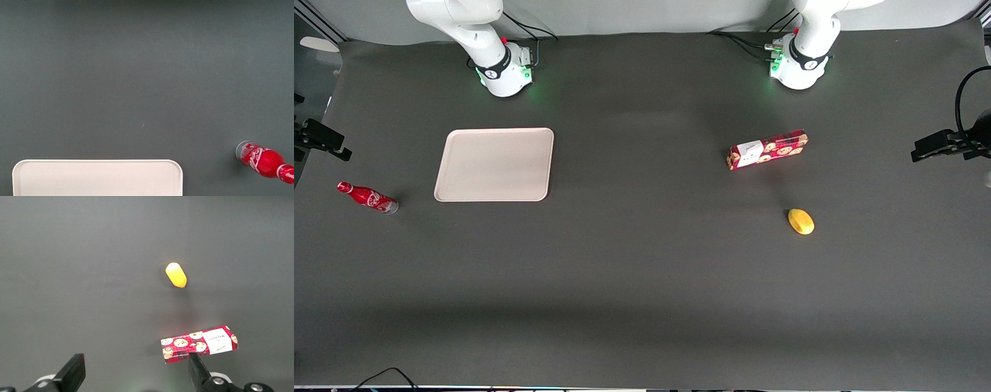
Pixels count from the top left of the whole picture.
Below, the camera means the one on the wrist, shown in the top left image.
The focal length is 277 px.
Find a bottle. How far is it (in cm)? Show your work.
Pixel: (267, 162)
Edges: (262, 175), (274, 150)
Size in pixels = √((274 − 262)² + (175 − 150)²) = 28 px
True size ≈ 4.9 cm
Distance = focal length × true size / size in pixels = 277 × 4.9 / 28 = 48.5 cm
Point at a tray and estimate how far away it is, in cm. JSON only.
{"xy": [98, 193], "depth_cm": 62.3}
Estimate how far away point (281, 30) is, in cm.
59.5
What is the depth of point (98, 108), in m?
0.61
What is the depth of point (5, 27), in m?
0.59
